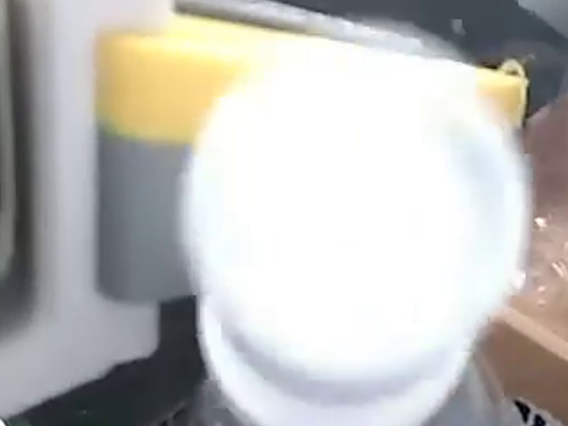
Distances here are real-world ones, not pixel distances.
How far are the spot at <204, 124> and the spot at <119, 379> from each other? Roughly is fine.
22 centimetres
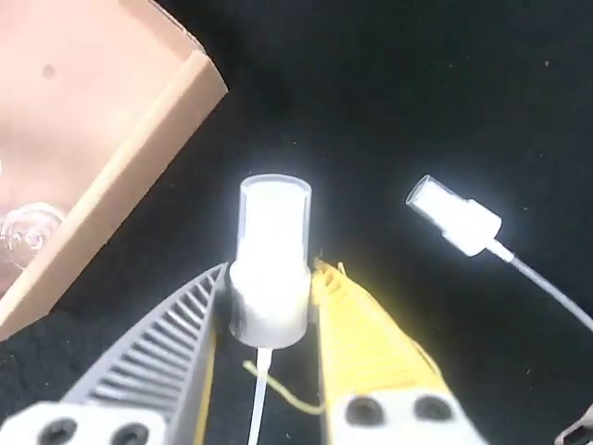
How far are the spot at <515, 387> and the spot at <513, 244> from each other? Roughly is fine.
8 centimetres
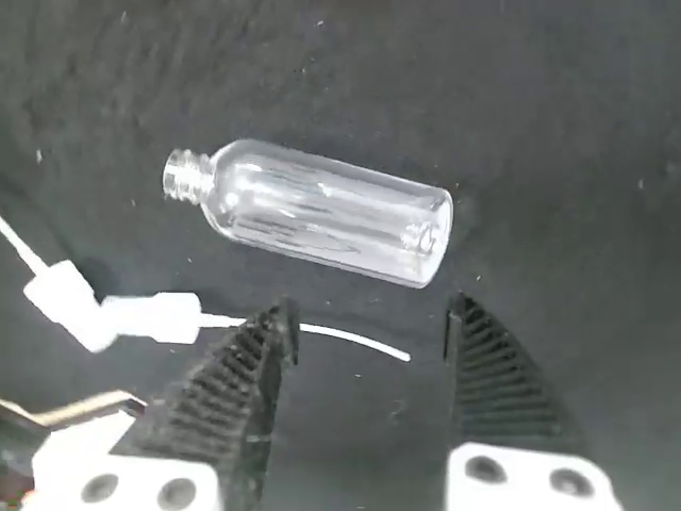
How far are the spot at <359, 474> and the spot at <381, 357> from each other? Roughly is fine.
8 centimetres
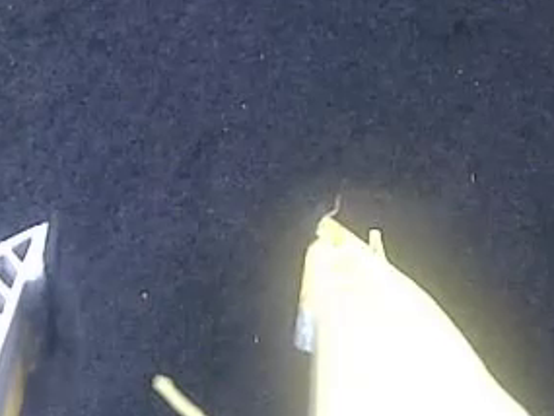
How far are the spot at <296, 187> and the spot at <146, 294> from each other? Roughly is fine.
4 centimetres
